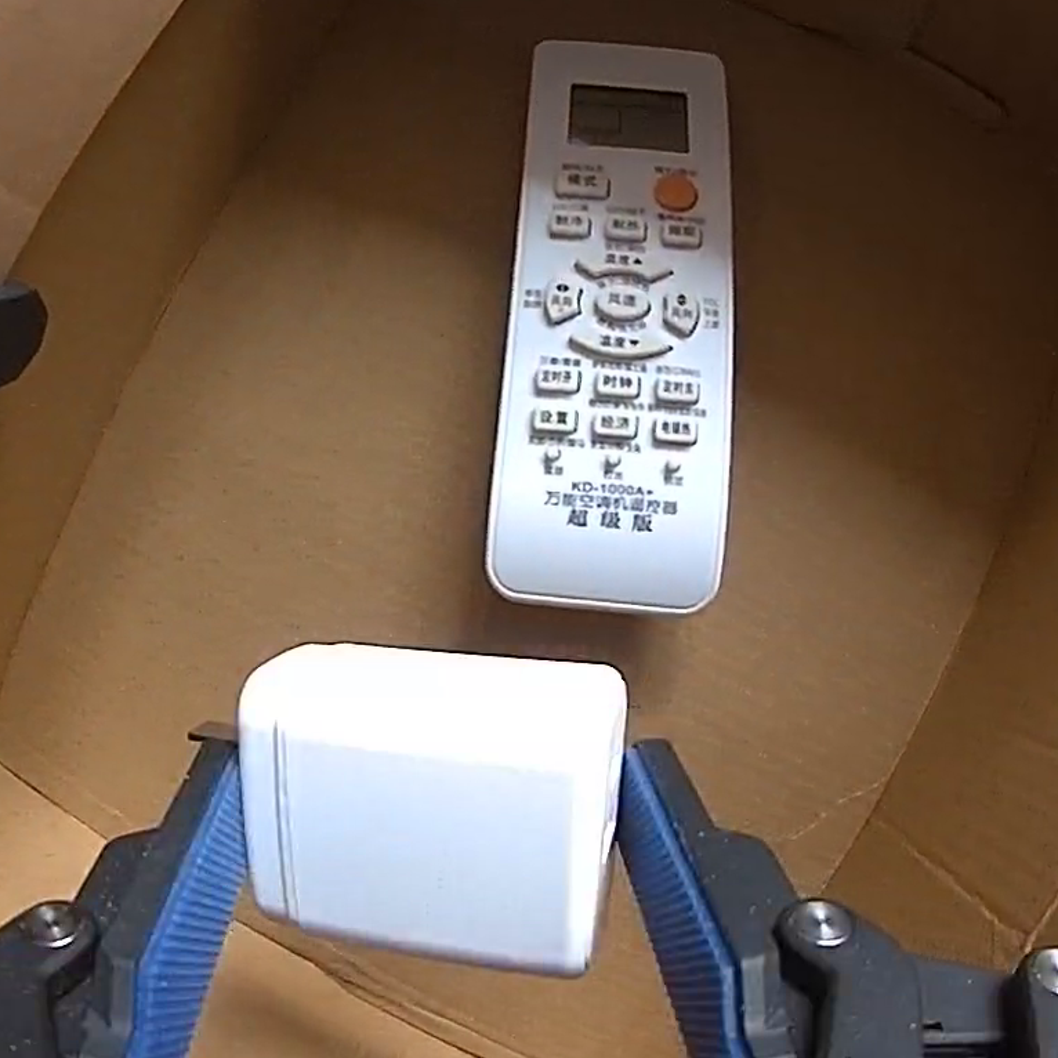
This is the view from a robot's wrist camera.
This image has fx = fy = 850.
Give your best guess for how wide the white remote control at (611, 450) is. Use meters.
Roughly 0.046 meters.
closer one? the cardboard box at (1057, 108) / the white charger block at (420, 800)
The nearer one is the white charger block.
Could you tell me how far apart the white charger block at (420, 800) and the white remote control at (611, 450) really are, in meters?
They're about 0.088 meters apart.
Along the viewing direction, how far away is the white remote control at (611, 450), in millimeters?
About 165 millimeters from the camera.
